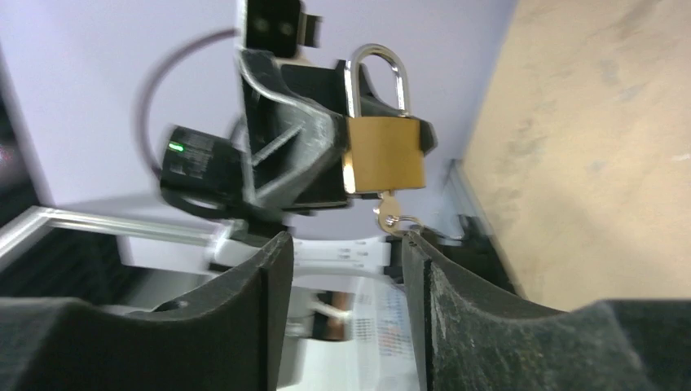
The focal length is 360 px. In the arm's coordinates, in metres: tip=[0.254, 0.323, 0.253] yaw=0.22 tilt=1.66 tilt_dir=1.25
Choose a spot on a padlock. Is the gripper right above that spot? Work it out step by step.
Padlock: at (382, 158)
Where the gripper would land: right of the image
Gap right in the image ≈ 0.034 m, ignoring height (the point only appears left of the landing spot because of the viewpoint)
Gap up in the image ≈ 0.008 m
Image right, in the arm's axes = (cos(yaw), sin(yaw)) = (cos(0.22), sin(0.22)) = (0.976, 0.218)
Image up, in the arm's axes = (-sin(yaw), cos(yaw)) = (-0.218, 0.976)
Move = gap right × image right + gap up × image up = 0.034 × (0.976, 0.218) + 0.008 × (-0.218, 0.976) = (0.031, 0.015) m
Target = tip + move = (0.254, 0.323) + (0.031, 0.015) = (0.285, 0.338) m
Length of the move = √(0.031² + 0.015²) = 0.034 m
Lined up (within 0.02 m)? 0.034 ≥ 0.02, so no
